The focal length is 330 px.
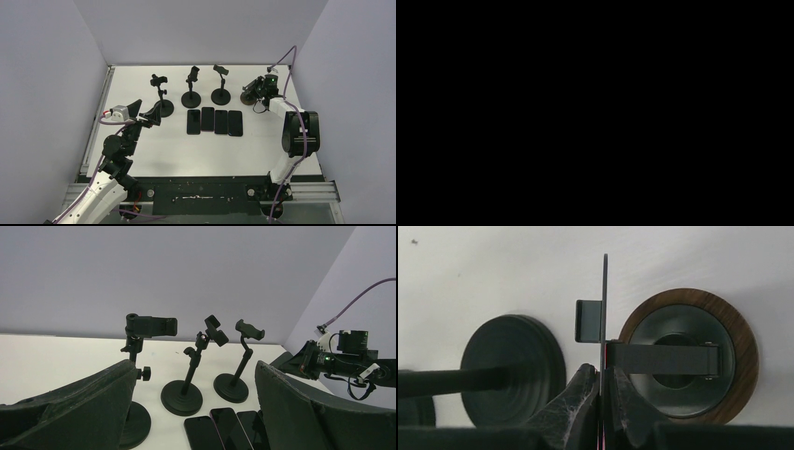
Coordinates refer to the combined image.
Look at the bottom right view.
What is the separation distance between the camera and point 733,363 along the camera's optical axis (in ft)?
0.670

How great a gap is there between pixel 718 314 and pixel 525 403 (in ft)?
0.539

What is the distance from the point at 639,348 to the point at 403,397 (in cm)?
14.9

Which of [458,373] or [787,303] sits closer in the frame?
[787,303]

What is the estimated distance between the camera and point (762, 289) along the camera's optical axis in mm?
205

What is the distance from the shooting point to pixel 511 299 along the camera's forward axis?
306 mm

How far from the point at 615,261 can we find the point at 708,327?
9.0 cm

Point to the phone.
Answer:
(605,278)

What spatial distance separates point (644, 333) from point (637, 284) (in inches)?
1.60

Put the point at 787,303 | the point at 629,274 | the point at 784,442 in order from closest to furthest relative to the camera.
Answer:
the point at 784,442
the point at 787,303
the point at 629,274

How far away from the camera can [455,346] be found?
337mm

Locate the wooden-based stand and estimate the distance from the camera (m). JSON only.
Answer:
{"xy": [737, 335], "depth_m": 0.205}

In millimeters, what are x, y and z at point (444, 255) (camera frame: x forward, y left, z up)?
(357, 162, 89)

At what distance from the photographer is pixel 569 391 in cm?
11.0

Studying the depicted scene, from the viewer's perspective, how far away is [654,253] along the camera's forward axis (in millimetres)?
241

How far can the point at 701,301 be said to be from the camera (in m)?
0.216

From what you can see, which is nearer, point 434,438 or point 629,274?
point 434,438

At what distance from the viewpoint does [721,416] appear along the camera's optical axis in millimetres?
210

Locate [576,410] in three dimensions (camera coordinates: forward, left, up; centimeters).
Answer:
(9.2, 0.5, -2.0)
